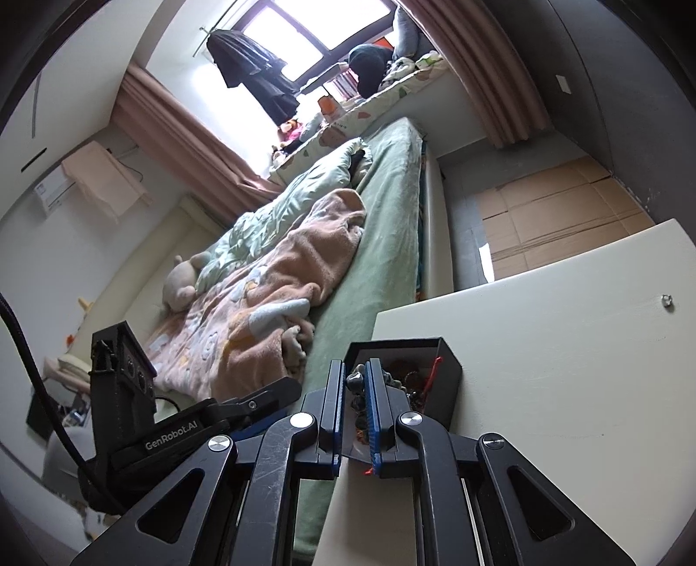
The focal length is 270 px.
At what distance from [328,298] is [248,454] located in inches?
16.58

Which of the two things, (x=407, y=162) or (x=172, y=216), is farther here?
(x=172, y=216)

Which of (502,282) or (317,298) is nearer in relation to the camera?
(502,282)

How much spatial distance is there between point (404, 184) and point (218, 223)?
6.687 feet

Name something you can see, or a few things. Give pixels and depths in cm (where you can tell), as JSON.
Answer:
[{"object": "dark bead bracelet", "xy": [356, 383]}, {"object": "small screw", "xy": [667, 299]}, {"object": "box", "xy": [448, 375], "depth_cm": 21.1}]

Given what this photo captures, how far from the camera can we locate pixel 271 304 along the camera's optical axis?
1.414 ft

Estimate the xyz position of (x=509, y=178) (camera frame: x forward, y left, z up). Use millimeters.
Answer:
(1043, -765, 588)

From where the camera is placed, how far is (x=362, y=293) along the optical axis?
429mm

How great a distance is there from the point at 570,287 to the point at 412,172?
0.731m

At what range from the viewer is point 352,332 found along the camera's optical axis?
383 millimetres

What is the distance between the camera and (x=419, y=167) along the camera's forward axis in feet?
3.004

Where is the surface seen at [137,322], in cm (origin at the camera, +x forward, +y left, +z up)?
(153.7, 161.2, -17.2)

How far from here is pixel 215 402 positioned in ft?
0.385

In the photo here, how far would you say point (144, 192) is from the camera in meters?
1.638

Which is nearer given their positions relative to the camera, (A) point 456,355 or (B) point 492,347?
(B) point 492,347

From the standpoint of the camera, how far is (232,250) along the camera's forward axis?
1.160 meters

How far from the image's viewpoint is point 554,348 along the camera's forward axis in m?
0.183

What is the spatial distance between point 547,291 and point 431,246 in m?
0.493
